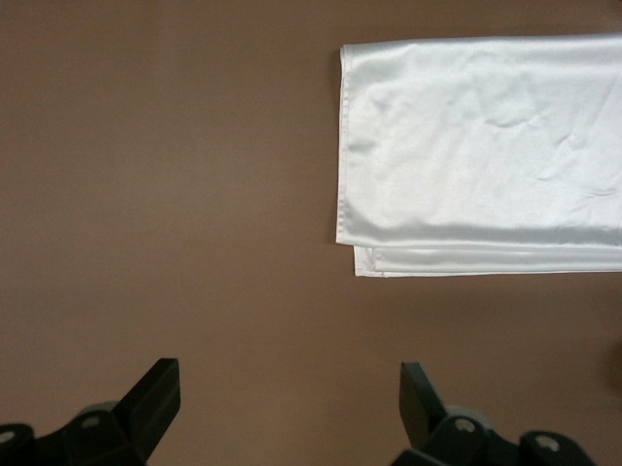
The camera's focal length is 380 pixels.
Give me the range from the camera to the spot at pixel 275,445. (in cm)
62.9cm.
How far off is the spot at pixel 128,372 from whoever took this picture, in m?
0.631m.
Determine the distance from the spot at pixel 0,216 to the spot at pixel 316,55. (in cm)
58.2cm.
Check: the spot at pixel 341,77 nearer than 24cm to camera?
Nope.
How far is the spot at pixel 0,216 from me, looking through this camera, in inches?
24.5in.
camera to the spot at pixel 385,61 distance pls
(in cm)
56.8cm.
